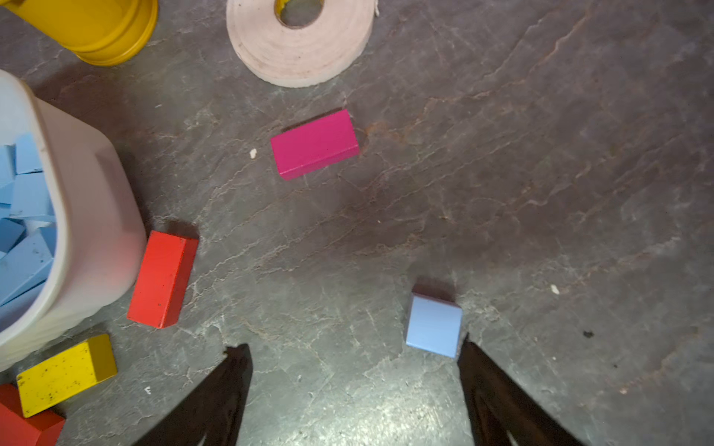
Q1. how far apart the small blue block @ (433,326) and the grey bench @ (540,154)
a: 3.3 inches
b: 5.2 inches
c: 8.4 inches
d: 2.1 inches
A1. b

Q2. Hey, how wide's the small blue block?
a: 0.3 inches
b: 0.6 inches
c: 1.2 inches
d: 2.6 inches
A2. c

Q3. From the camera, how far is the small blue block?
a: 6.1 inches
b: 3.0 inches
c: 0.7 inches
d: 1.4 inches
A3. a

